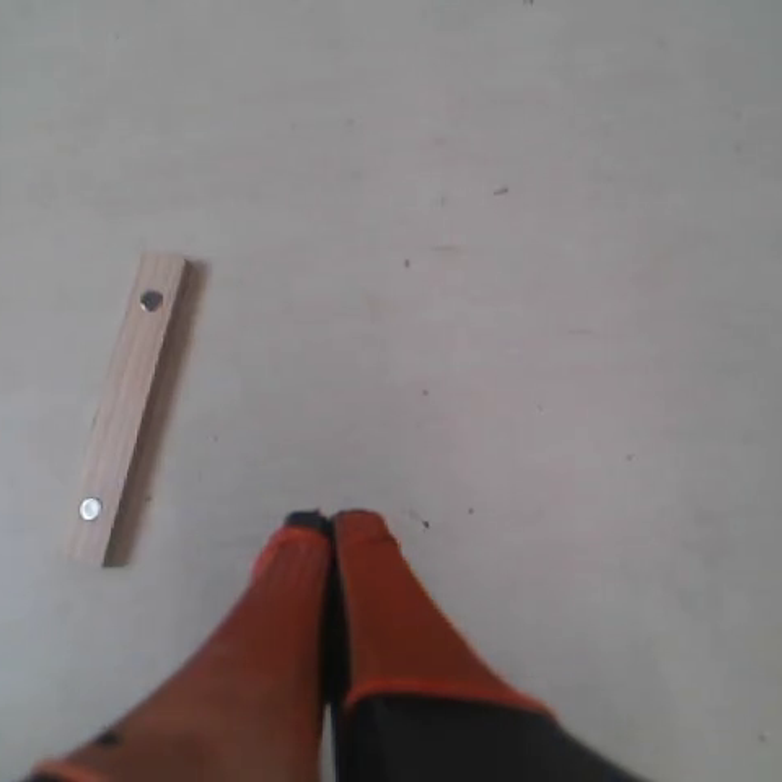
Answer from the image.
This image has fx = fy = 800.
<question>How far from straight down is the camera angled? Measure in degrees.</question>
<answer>15</answer>
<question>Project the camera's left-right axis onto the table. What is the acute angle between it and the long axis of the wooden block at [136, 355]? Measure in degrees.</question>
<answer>78</answer>
